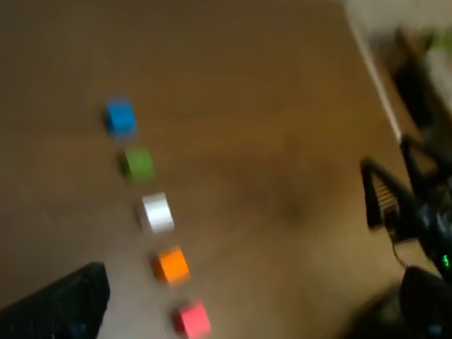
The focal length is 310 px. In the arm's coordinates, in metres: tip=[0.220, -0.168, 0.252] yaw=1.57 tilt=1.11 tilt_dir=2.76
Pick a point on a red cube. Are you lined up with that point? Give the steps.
Red cube: pixel (193, 324)
Spot straight below the gripper: (96, 313)
Error right in the image ≈ 0.095 m
Error up in the image ≈ -0.004 m
Image right, in the arm's axes = (cos(yaw), sin(yaw)) = (cos(1.57), sin(1.57)) = (0.001, 1.000)
Image up, in the arm's axes = (-sin(yaw), cos(yaw)) = (-1.000, 0.001)
Move = error right × image right + error up × image up = 0.095 × (0.001, 1.000) + (-0.004) × (-1.000, 0.001) = (0.004, 0.095) m
Target = tip + move = (0.220, -0.168) + (0.004, 0.095) = (0.224, -0.073) m
Length of the move = √(0.004² + 0.095²) = 0.095 m
Lined up (within 0.02 m)? 0.095 ≥ 0.02, so no
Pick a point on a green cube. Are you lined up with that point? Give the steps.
Green cube: pixel (137, 161)
Spot straight below the gripper: (96, 313)
Error right in the image ≈ -0.004 m
Error up in the image ≈ 0.154 m
Image right, in the arm's axes = (cos(yaw), sin(yaw)) = (cos(1.57), sin(1.57)) = (0.001, 1.000)
Image up, in the arm's axes = (-sin(yaw), cos(yaw)) = (-1.000, 0.001)
Move = error right × image right + error up × image up = -0.004 × (0.001, 1.000) + 0.154 × (-1.000, 0.001) = (-0.154, -0.004) m
Target = tip + move = (0.220, -0.168) + (-0.154, -0.004) = (0.066, -0.172) m
Length of the move = √((-0.154)² + (-0.004)²) = 0.154 m
Lined up (within 0.02 m)? 0.154 ≥ 0.02, so no
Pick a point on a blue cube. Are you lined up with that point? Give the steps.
Blue cube: pixel (120, 114)
Spot straight below the gripper: (96, 313)
Error right in the image ≈ -0.035 m, after correcting for the viewing angle (in raw pixels, the point is right of the landing spot)
Error up in the image ≈ 0.205 m
Image right, in the arm's axes = (cos(yaw), sin(yaw)) = (cos(1.57), sin(1.57)) = (0.001, 1.000)
Image up, in the arm's axes = (-sin(yaw), cos(yaw)) = (-1.000, 0.001)
Move = error right × image right + error up × image up = -0.035 × (0.001, 1.000) + 0.205 × (-1.000, 0.001) = (-0.205, -0.035) m
Target = tip + move = (0.220, -0.168) + (-0.205, -0.035) = (0.015, -0.203) m
Length of the move = √((-0.205)² + (-0.035)²) = 0.208 m
Lined up (within 0.02 m)? 0.208 ≥ 0.02, so no
